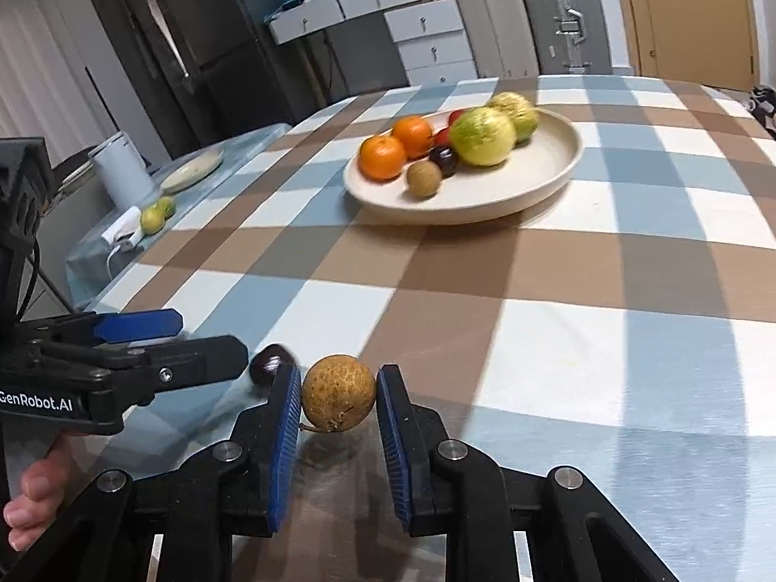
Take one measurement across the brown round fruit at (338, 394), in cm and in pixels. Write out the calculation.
True span: about 2.6 cm
Edge pixels: (338, 354), (338, 431)
Span in the image = 431 - 354 = 77 px
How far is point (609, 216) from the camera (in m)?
0.20
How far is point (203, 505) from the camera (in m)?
0.06
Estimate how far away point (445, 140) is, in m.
0.31
